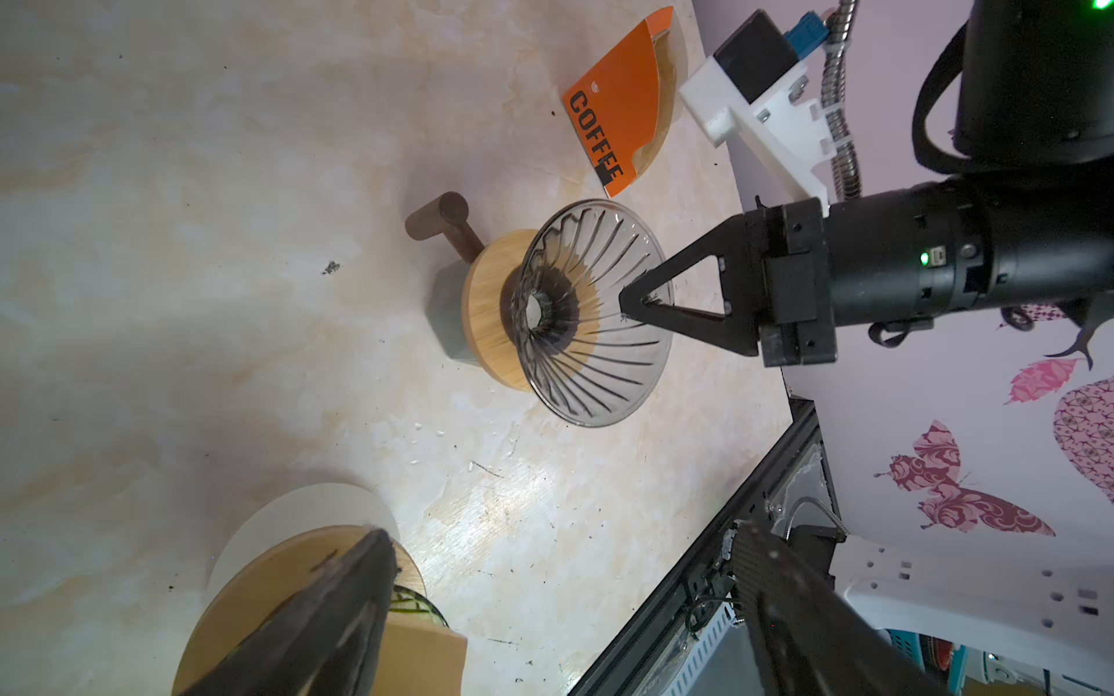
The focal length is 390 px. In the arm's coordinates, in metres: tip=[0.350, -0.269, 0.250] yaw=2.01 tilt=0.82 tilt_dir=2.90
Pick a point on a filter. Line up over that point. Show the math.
Filter: at (422, 656)
Where the gripper would land: (377, 444)
Offset right in the picture ≈ -0.004 m
Offset up in the picture ≈ -0.065 m
Picture right, in the arm's axes = (cos(yaw), sin(yaw)) = (cos(2.01), sin(2.01)) = (-0.425, 0.905)
Picture up, in the arm's axes = (-sin(yaw), cos(yaw)) = (-0.905, -0.425)
Move = offset right × picture right + offset up × picture up = -0.004 × (-0.425, 0.905) + (-0.065) × (-0.905, -0.425) = (0.061, 0.024) m
New position = tip + move = (0.350, -0.269) + (0.061, 0.024) = (0.411, -0.245) m
Distance to move = √(0.061² + 0.024²) = 0.066 m
Lined up already (within 0.02 m)? 0.066 ≥ 0.02, so no
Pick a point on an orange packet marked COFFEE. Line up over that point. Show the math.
Orange packet marked COFFEE: at (622, 108)
Where the gripper would land: (377, 444)
Offset right in the picture ≈ 0.189 m
Offset up in the picture ≈ 0.290 m
Picture right, in the arm's axes = (cos(yaw), sin(yaw)) = (cos(2.01), sin(2.01)) = (-0.425, 0.905)
Picture up, in the arm's axes = (-sin(yaw), cos(yaw)) = (-0.905, -0.425)
Move = offset right × picture right + offset up × picture up = 0.189 × (-0.425, 0.905) + 0.290 × (-0.905, -0.425) = (-0.343, 0.048) m
New position = tip + move = (0.350, -0.269) + (-0.343, 0.048) = (0.007, -0.221) m
Distance to move = √((-0.343)² + 0.048²) = 0.346 m
Lined up already (within 0.02 m)? 0.346 ≥ 0.02, so no
